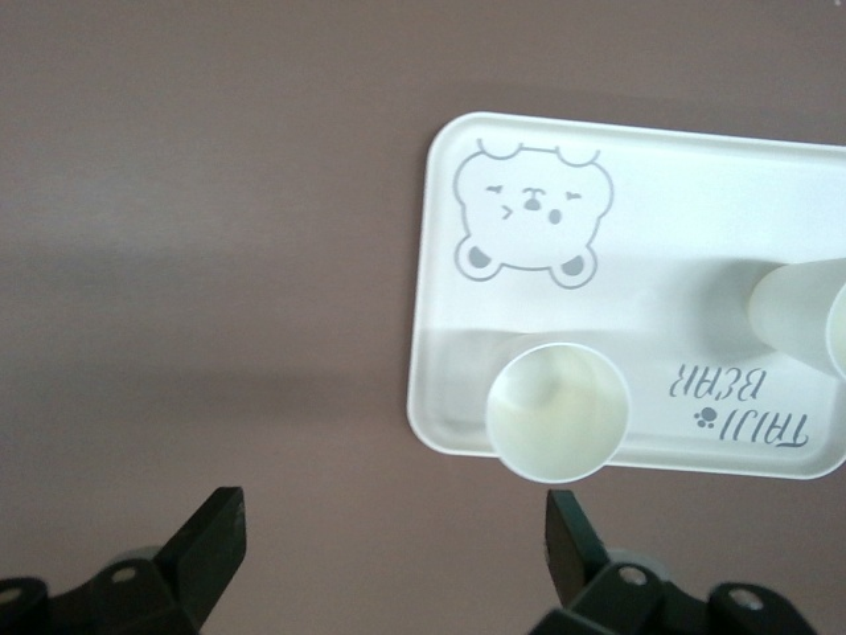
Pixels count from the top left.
Estimate how far the cup near [797, 304] sits to the left or right of the gripper tips. Answer in a sentence.
It's 22.4 centimeters right.
How far do the arm's fingertips sit from the tray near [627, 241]? Tell me briefly.
Around 25.2 centimeters, I'd say.
What's the approach distance from the fingertips to the cup near [797, 304]? Tell me briefly.
Approximately 13.6 centimeters.
